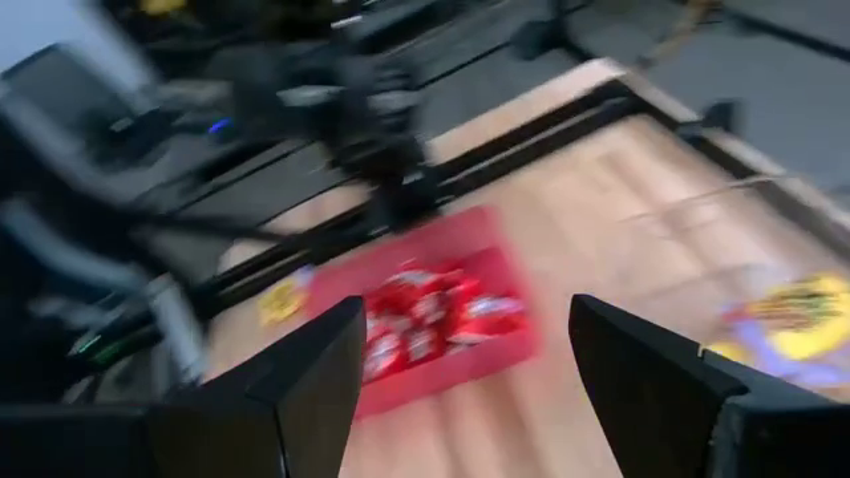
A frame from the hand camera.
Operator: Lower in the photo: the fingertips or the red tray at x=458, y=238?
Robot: The fingertips.
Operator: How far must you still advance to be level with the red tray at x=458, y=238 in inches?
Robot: Approx. 16.2 inches.
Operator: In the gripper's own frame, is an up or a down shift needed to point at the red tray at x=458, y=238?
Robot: Down.
